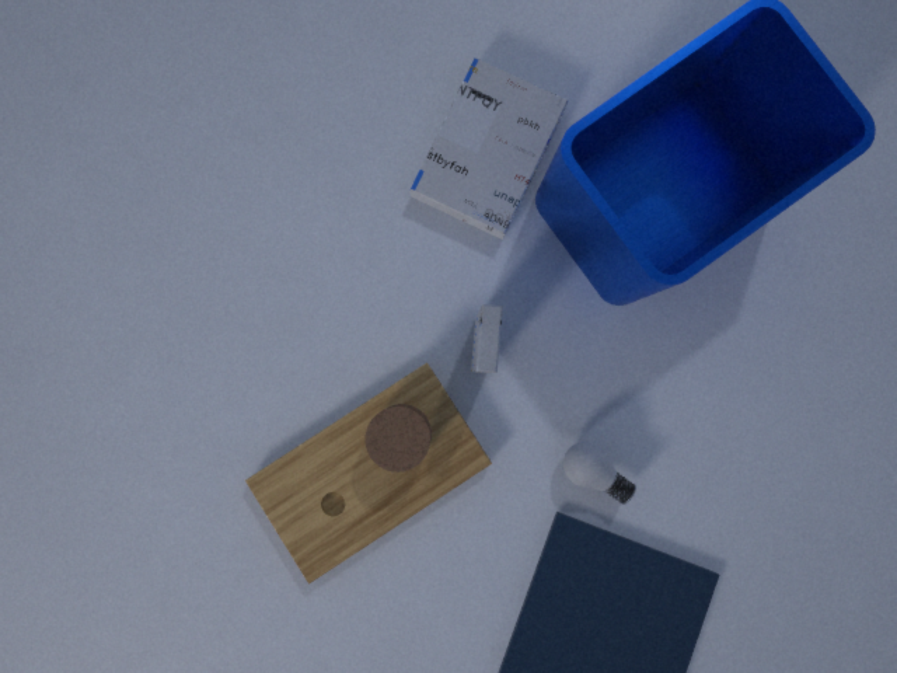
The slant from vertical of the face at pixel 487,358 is 89°.
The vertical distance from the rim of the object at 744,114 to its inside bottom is 68 mm.
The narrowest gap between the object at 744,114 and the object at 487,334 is 53 mm.
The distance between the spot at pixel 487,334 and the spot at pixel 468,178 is 98 mm.
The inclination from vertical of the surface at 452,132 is 90°.
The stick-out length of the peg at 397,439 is 23 mm.
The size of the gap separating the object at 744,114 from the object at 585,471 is 71 mm.
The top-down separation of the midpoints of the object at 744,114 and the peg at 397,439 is 182 mm.
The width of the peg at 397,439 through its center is 30 mm.
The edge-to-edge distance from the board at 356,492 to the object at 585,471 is 35 mm.
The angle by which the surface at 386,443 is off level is 0°.
